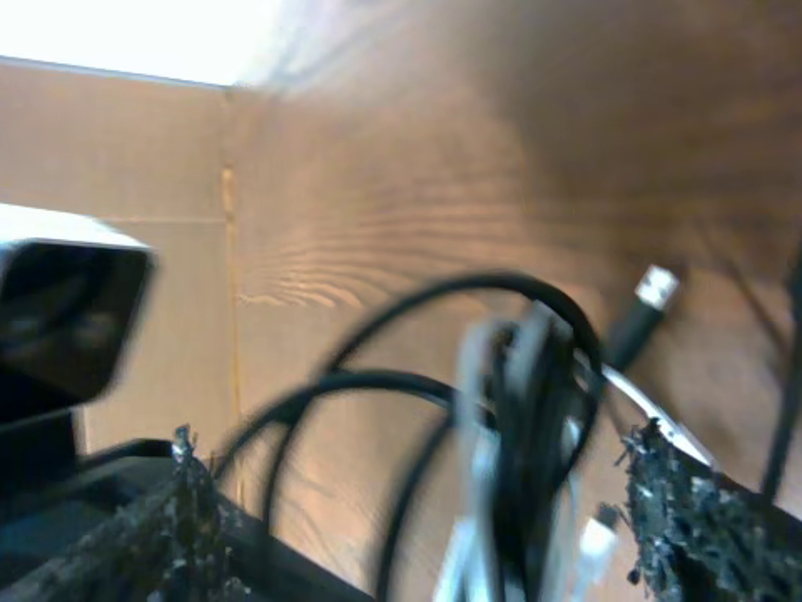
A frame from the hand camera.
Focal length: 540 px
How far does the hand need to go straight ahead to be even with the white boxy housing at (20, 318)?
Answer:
2.4 centimeters
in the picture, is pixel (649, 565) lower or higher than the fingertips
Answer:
lower
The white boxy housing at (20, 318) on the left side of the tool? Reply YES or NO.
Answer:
YES
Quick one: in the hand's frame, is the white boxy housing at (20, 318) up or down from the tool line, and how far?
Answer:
up: 2.3 centimeters
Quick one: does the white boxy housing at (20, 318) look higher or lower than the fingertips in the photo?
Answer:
higher
